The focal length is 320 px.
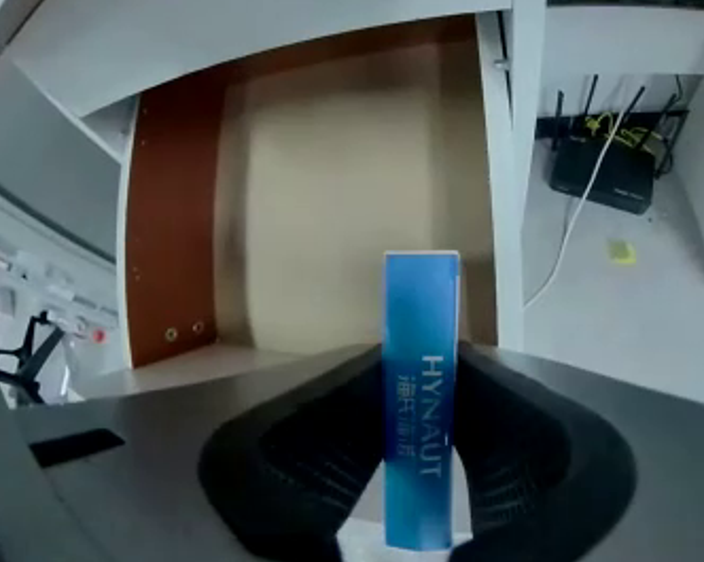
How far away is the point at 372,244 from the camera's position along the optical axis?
0.275m

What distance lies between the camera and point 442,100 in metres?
0.230

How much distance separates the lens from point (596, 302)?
25.27 inches

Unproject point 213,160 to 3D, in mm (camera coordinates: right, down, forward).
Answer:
(-150, -119, 318)

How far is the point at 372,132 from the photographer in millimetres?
261

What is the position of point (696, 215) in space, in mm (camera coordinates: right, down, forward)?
(887, -104, 542)

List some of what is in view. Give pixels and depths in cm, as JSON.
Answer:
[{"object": "open wooden drawer", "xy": [344, 191], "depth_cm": 27.8}, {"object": "small blue box", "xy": [418, 395], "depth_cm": 10.8}, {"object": "black router", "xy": [622, 179], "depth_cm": 62.1}]

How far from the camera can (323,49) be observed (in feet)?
0.824

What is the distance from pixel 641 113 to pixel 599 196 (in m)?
0.285

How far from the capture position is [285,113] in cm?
29.1

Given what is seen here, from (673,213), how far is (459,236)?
834 millimetres

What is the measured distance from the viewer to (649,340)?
57.4 centimetres

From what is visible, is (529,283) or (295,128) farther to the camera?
(529,283)

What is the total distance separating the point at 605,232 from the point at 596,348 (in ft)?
0.973

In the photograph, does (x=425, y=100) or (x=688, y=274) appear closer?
(x=425, y=100)

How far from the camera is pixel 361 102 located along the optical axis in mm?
260

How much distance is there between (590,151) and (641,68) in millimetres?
269

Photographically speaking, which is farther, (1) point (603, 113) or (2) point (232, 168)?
(1) point (603, 113)
